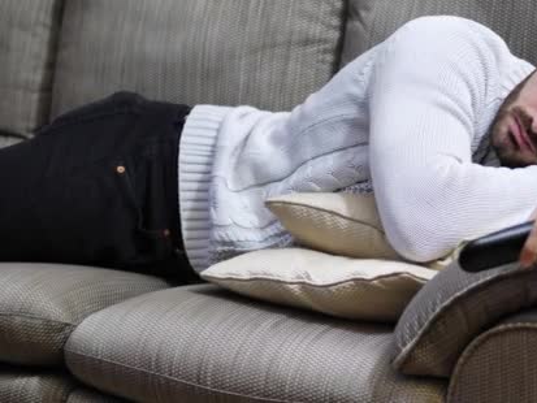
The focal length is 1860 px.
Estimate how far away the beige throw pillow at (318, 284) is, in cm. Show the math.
Edge pixels: (207, 269), (414, 296)
Actual size: about 26.1 cm
Size in the image = sqrt((414 - 207)^2 + (296 - 269)^2) = 209 px
Depth = focal length * actual size / size in the image = 1860 * 26.1 / 209 = 232.3 cm
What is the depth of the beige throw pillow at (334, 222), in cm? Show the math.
Edge pixels: (266, 202), (402, 260)
Actual size: about 19.0 cm
Size in the image = sqrt((402 - 266)^2 + (260 - 202)^2) = 148 px
Depth = focal length * actual size / size in the image = 1860 * 19.0 / 148 = 238.8 cm
